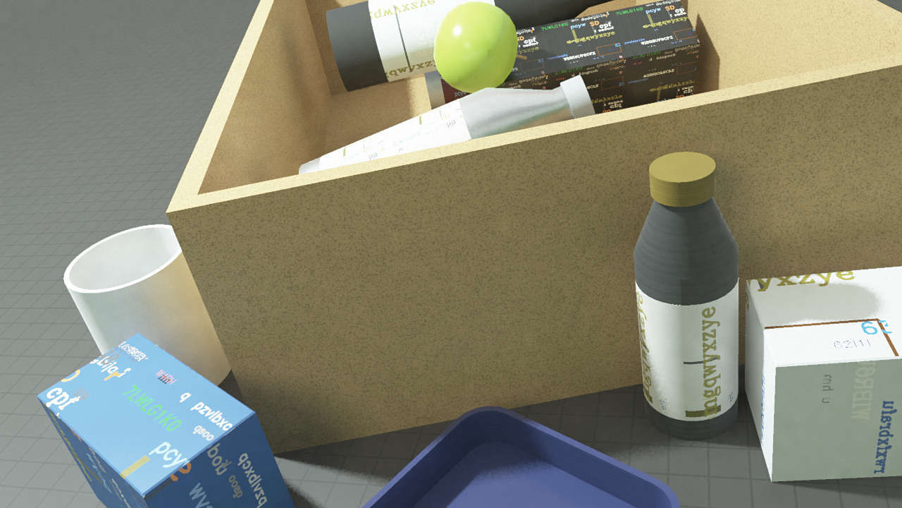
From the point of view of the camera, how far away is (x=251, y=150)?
0.55m

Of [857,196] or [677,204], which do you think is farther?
[857,196]

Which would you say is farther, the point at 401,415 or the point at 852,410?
the point at 401,415

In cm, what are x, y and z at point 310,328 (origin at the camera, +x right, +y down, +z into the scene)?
(-7.7, 4.1, 45.2)

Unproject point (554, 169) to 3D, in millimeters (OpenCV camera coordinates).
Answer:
(52, -42, 413)

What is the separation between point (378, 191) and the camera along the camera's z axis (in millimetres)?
412

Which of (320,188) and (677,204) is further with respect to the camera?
(320,188)

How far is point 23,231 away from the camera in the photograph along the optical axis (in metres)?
0.83

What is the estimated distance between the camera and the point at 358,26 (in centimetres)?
74.1

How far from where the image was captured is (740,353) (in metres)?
0.49

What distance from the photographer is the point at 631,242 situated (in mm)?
439

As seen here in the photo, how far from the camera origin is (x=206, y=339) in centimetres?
55.0

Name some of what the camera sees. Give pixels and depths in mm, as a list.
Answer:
- mug (146, 299): 509 mm
- bottle (688, 302): 398 mm

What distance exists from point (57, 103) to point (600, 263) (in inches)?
39.44

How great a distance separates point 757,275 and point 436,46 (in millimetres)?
339

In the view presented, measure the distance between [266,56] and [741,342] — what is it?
0.42m

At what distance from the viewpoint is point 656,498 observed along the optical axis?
1.307ft

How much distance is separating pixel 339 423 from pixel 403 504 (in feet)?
0.25
